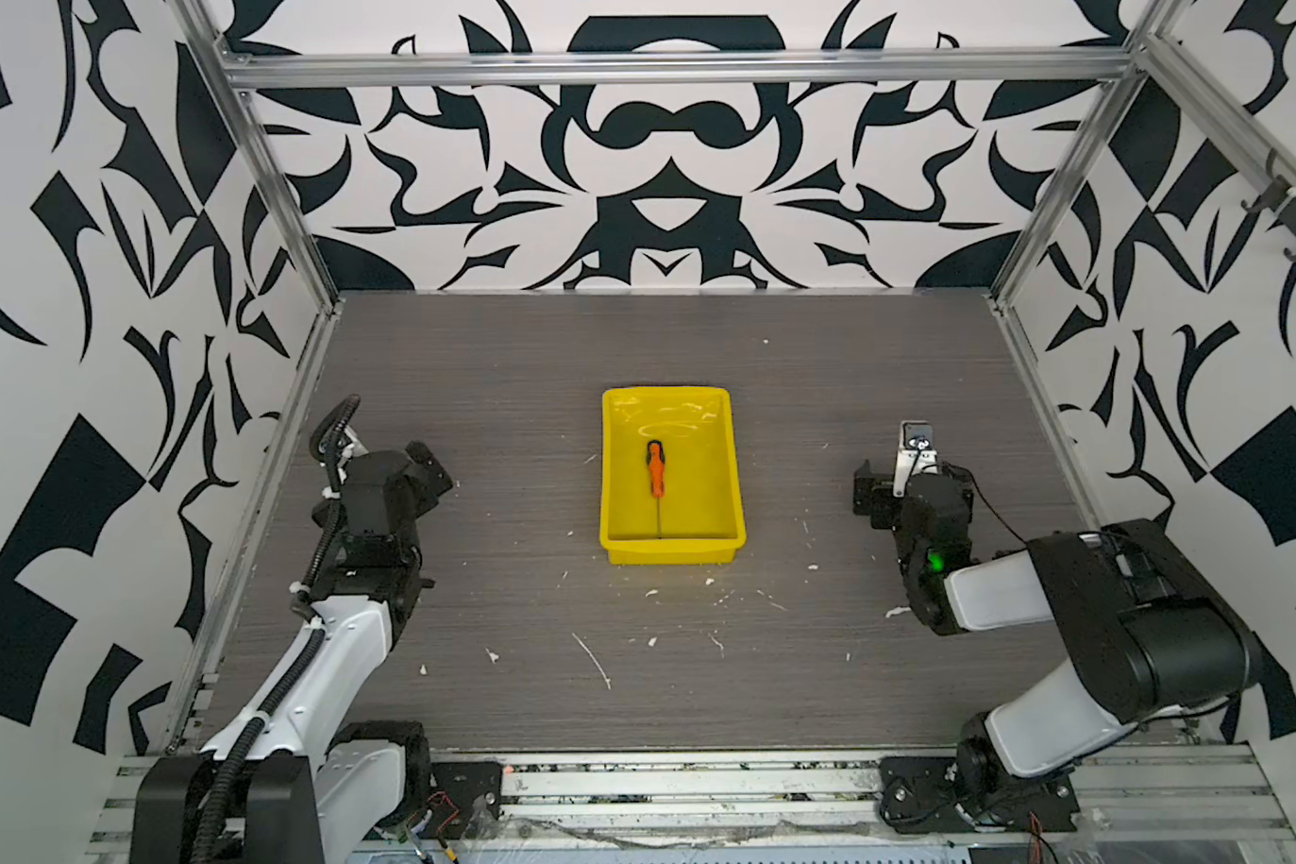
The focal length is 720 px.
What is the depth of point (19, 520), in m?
0.652
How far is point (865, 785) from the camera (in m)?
0.764
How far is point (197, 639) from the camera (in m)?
0.913
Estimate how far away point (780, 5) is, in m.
0.907
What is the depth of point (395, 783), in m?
0.639
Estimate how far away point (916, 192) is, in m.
1.131
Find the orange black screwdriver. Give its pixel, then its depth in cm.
(655, 452), 100.1 cm
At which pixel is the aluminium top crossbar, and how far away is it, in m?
(413, 68), 0.955 m
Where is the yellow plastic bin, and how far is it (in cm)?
(700, 523), 96.7 cm
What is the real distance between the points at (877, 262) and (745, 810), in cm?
86.9
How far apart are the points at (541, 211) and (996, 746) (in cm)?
91.9
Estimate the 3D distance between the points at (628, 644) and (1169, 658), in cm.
55.4
